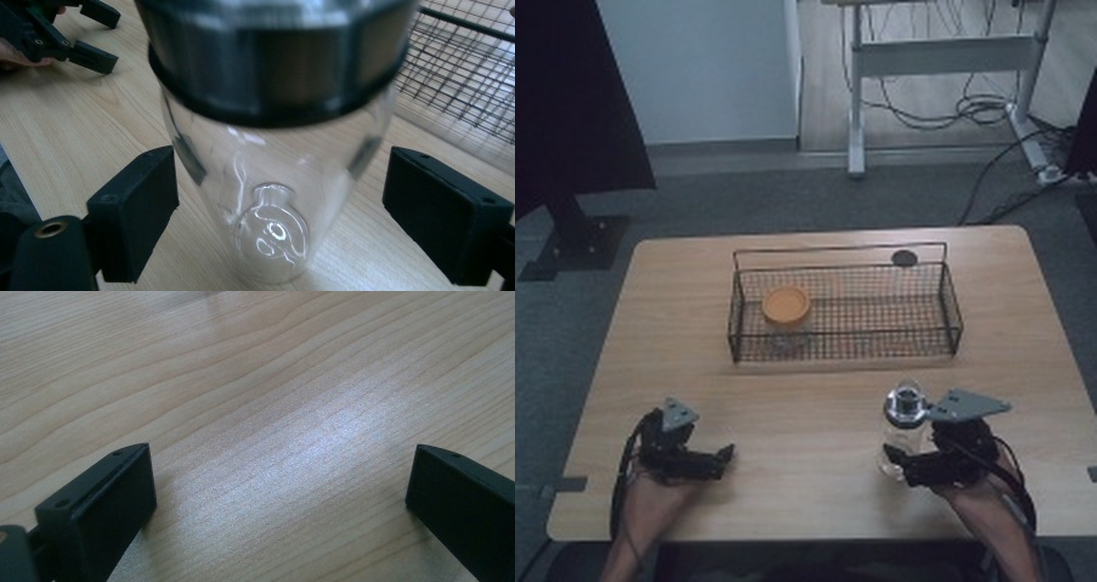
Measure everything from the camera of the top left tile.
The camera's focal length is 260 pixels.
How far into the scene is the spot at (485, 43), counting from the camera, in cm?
28.6

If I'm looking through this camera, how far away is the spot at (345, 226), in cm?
18.1

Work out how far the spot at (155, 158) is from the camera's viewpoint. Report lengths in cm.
8.7

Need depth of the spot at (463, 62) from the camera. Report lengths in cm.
27.1

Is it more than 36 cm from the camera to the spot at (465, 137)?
No

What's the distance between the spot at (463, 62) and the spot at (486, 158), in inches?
4.8

